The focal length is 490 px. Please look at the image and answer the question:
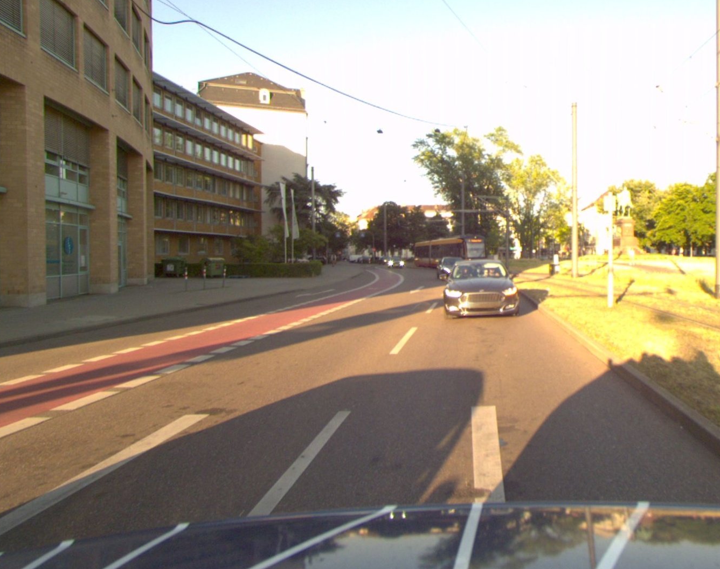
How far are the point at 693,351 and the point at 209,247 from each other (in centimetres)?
5094

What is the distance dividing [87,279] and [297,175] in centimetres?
4359

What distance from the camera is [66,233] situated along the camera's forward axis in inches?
911

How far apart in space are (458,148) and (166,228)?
134ft

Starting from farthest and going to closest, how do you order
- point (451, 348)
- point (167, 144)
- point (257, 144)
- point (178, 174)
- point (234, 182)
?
point (257, 144) > point (234, 182) > point (167, 144) > point (178, 174) > point (451, 348)

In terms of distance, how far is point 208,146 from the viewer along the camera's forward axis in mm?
53566

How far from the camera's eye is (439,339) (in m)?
9.81

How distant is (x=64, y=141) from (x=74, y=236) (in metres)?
3.64

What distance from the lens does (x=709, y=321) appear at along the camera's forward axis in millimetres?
10162

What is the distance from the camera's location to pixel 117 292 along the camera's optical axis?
24251mm

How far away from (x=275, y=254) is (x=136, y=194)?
18653mm

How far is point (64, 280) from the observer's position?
2145 centimetres

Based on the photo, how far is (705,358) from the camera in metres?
6.27

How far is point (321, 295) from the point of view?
24.2 metres

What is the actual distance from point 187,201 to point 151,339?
39547 mm

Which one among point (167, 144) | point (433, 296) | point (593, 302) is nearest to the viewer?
point (593, 302)

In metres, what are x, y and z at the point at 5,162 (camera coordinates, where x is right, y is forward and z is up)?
(-10.15, 17.63, 3.74)

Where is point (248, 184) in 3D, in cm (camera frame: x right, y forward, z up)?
(-1159, 6032, 1156)

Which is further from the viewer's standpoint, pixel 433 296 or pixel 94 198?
pixel 94 198

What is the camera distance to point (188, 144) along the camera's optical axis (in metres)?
52.8

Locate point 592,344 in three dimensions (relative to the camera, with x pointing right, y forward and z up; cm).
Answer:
(392, 760, -103)

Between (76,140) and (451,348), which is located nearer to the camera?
(451,348)
